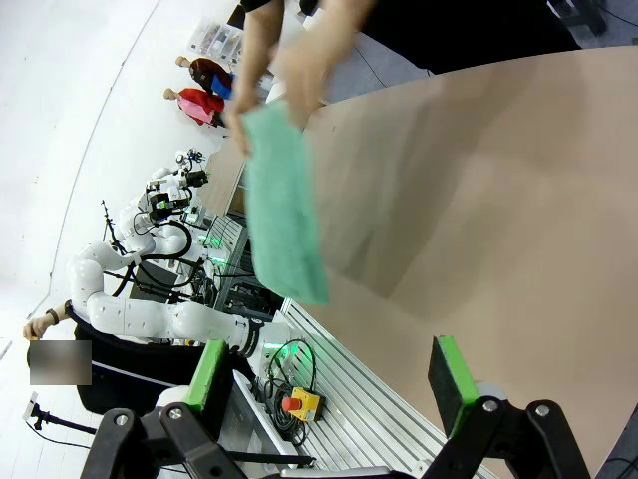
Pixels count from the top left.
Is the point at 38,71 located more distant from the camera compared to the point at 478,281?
yes
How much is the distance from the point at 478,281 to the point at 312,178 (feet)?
around 2.3 ft
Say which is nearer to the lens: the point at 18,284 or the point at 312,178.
the point at 312,178
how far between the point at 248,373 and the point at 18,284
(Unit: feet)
around 17.0 ft
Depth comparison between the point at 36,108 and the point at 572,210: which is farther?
the point at 36,108
